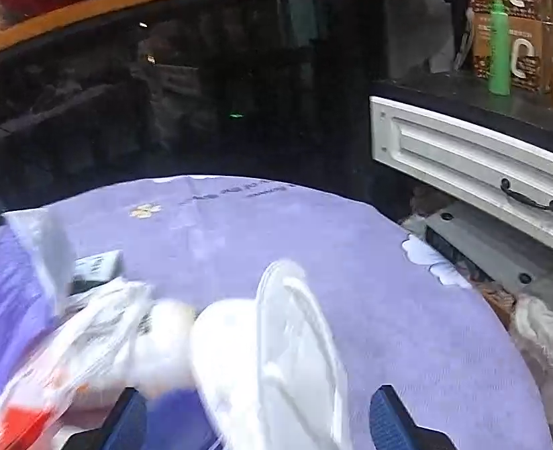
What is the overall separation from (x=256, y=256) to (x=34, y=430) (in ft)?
0.773

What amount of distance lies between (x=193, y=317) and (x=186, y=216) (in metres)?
0.231

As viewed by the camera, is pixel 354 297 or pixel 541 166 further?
pixel 541 166

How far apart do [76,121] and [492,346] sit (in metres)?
1.691

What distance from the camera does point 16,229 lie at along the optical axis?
0.746 feet

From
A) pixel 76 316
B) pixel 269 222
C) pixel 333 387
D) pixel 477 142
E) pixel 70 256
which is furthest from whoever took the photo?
pixel 477 142

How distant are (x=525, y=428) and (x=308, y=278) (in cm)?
19.7

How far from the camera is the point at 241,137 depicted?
1.651m

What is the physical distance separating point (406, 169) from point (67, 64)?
181.9 centimetres

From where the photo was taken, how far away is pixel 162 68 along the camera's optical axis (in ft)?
7.029

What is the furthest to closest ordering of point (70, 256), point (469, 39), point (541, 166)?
1. point (469, 39)
2. point (541, 166)
3. point (70, 256)

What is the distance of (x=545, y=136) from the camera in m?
0.512

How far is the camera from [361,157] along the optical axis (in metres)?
1.408

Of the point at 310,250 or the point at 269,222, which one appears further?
the point at 269,222

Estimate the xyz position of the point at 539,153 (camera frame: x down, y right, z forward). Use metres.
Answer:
(-0.120, 0.390, 0.519)

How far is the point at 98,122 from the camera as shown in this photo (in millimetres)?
1640

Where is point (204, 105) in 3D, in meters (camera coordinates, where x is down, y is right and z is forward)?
(-0.515, -0.299, 1.690)

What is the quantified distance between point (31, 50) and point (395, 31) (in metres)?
1.069

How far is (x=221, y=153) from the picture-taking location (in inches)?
67.03

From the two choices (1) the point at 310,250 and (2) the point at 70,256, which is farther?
(1) the point at 310,250

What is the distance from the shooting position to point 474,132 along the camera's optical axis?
61.9 centimetres

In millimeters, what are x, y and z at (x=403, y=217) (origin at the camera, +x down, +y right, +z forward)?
(-24, 331, 1045)

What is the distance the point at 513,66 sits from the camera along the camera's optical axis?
734 millimetres
